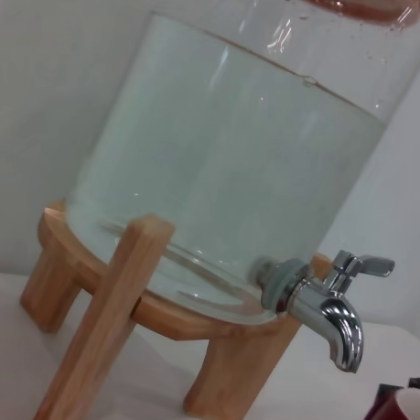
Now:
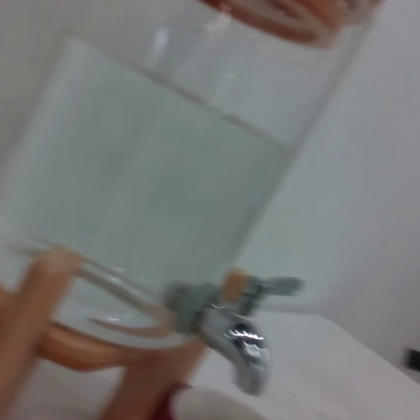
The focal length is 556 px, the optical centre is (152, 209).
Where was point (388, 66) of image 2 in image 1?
out of view
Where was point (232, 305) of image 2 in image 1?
[326, 282]
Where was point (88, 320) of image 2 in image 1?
[178, 292]
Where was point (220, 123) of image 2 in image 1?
[314, 92]
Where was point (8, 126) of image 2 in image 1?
[95, 118]
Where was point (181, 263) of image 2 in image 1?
[271, 238]
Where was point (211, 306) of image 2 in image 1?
[303, 282]
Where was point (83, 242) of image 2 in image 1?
[174, 216]
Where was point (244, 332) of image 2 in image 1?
[339, 310]
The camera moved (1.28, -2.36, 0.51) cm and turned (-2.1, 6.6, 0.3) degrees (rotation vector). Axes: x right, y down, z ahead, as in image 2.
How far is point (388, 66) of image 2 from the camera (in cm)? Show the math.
In image 1: out of view, so can't triangulate
Depth by eye ≈ 64.2 cm
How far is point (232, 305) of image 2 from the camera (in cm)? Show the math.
In image 1: (326, 282)
Lens distortion: small
Corrected for the turn = (326, 282) rotated by (2.1, -6.6, -0.3) degrees = (258, 259)
Disparity in y = 259 - 305 = -46 px
Pixels from centre = 259 - 209 = 50 px
Depth = (focal length × move down - pixels from centre × move ahead) / disparity = (556 × (-2.36) - 50 × 0.51) / (-46) = (-1312.16 - 25.5) / (-46) = -1337.66 / (-46) = 29.1 cm
